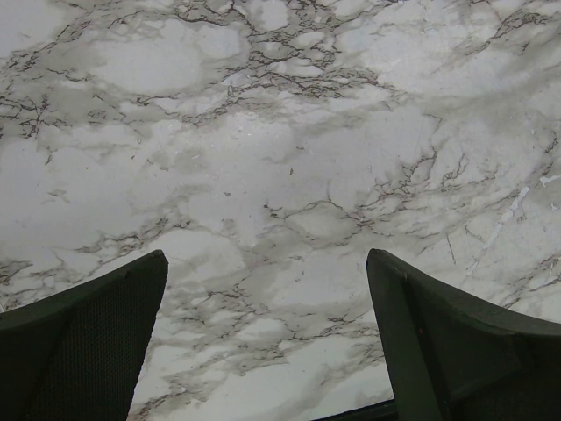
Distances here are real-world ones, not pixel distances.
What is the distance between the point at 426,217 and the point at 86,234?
28.8 cm

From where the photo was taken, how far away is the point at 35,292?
0.29 m

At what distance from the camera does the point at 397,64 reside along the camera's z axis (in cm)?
26.5

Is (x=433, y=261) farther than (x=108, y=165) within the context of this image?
Yes

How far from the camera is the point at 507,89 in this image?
27.3 cm

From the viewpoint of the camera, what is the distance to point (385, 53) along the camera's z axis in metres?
0.26

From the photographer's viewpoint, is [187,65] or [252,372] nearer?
[187,65]

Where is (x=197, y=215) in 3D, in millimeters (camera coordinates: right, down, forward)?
(-71, 0, 285)

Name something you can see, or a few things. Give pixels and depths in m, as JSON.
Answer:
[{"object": "worktop", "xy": [263, 132], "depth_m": 0.273}]

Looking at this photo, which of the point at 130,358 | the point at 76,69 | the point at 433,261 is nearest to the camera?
the point at 130,358

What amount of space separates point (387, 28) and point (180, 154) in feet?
0.61

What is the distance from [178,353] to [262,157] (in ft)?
0.64

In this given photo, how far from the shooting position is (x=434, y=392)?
8.7 cm

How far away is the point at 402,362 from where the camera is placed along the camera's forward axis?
0.11 meters

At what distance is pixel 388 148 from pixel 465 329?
0.743 ft

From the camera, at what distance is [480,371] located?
67mm

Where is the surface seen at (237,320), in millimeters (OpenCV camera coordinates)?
(-41, 95, 308)

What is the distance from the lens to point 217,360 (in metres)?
0.32
